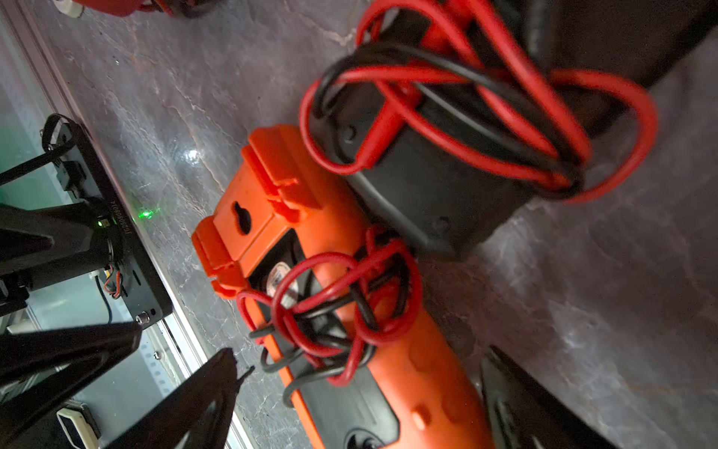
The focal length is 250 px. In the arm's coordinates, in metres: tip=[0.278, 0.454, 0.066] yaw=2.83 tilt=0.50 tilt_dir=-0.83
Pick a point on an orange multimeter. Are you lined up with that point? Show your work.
Orange multimeter: pixel (315, 273)
Where the gripper would land: (356, 363)
Offset right in the image ≈ -0.020 m
Offset up in the image ≈ 0.028 m
Image right, in the arm's axes = (cos(yaw), sin(yaw)) = (cos(2.83), sin(2.83)) = (-0.952, 0.307)
Image up, in the arm's axes = (-sin(yaw), cos(yaw)) = (-0.307, -0.952)
Move = offset right × image right + offset up × image up = -0.020 × (-0.952, 0.307) + 0.028 × (-0.307, -0.952) = (0.010, -0.033) m
New position = tip + move = (0.278, 0.454) + (0.010, -0.033) = (0.288, 0.421) m
Distance to move = √(0.010² + (-0.033)²) = 0.034 m
Lined up (within 0.02 m)? 0.034 ≥ 0.02, so no
